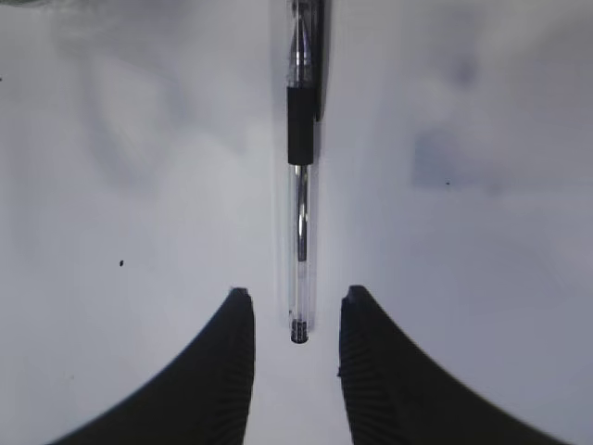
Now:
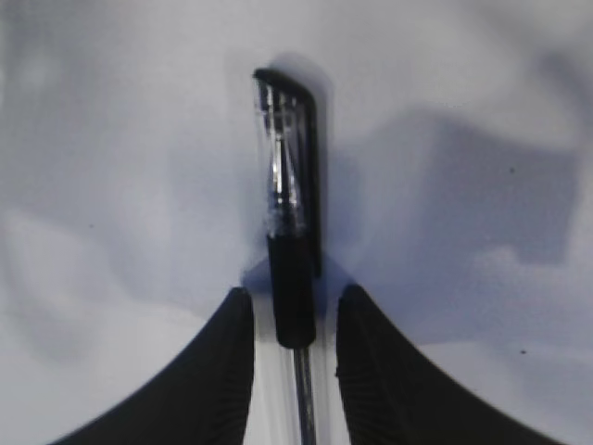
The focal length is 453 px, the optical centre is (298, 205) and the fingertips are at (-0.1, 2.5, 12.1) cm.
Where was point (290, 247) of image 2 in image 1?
[301, 91]
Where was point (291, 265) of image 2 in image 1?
[301, 104]
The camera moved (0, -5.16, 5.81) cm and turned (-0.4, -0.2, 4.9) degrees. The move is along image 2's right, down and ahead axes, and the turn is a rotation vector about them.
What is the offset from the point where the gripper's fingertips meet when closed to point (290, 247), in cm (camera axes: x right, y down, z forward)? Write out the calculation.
Match in image 1: (301, 91)
Lens distortion: small
Without the rotation = (301, 91) rotated by (0.4, 0.2, -4.9) degrees = (293, 88)
Disparity in y = 88 - 247 = -159 px
Pixels from centre = 88 - 205 = -117 px
Depth = (focal length * move down - pixels from centre * move ahead) / disparity = (453 * (-5.16) - (-117) * 5.81) / (-159) = (-2337.48 - (-679.77)) / (-159) = -1657.71 / (-159) = 10.4 cm
Right of the camera = (x - centre x) * depth / focal length = (290 - 298) * 10.4 / 453 = -0.2 cm
Down from the camera = (y - centre y) * depth / focal length = (247 - 205) * 10.4 / 453 = 1.0 cm
From the fingertips = (right, down, depth) - fingertips = (-0.2, 1.0, 10.4) - (-0.1, 2.5, 12.1) = (-0.1, -1.5, -1.7) cm
Between the fingers? no
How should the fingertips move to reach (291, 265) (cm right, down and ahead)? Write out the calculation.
Match in image 1: (301, 104)
Lens distortion: small
Without the rotation = (301, 104) rotated by (0.4, 0.2, -4.9) degrees = (294, 101)
Disparity in y = 101 - 265 = -164 px
Pixels from centre = 101 - 205 = -104 px
Depth = (focal length * move down - pixels from centre * move ahead) / disparity = (453 * (-5.16) - (-104) * 5.81) / (-164) = (-2337.48 - (-604.24)) / (-164) = -1733.24 / (-164) = 10.6 cm
Right of the camera = (x - centre x) * depth / focal length = (291 - 298) * 10.6 / 453 = -0.2 cm
Down from the camera = (y - centre y) * depth / focal length = (265 - 205) * 10.6 / 453 = 1.4 cm
From the fingertips = (right, down, depth) - fingertips = (-0.2, 1.4, 10.6) - (-0.1, 2.5, 12.1) = (-0.1, -1.1, -1.5) cm
Between the fingers? maybe
